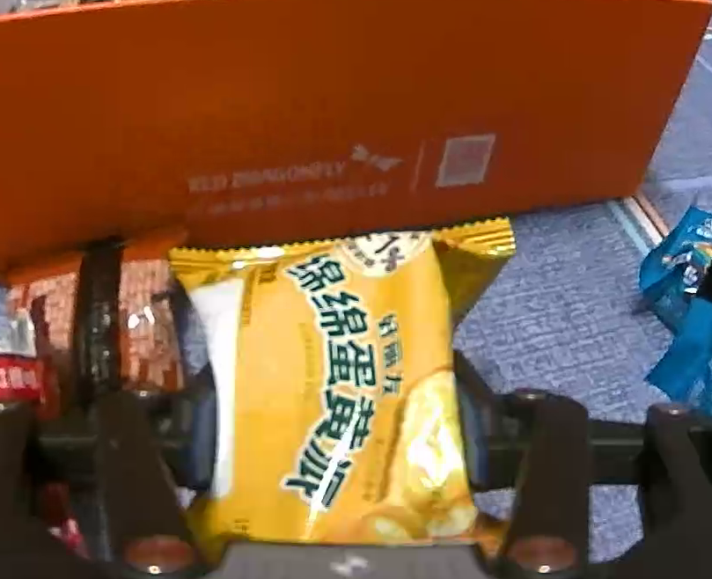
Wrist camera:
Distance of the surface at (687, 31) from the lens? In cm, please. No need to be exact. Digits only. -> 22
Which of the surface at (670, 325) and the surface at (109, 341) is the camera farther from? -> surface at (670, 325)
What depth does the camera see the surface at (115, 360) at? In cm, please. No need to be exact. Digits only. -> 18
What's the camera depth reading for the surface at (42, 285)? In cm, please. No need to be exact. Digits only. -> 20
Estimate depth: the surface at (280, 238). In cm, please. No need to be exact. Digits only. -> 24
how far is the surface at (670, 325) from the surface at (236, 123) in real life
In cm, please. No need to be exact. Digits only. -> 18
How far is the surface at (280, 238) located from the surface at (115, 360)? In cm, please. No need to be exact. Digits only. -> 8
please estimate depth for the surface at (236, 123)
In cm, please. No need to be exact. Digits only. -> 20
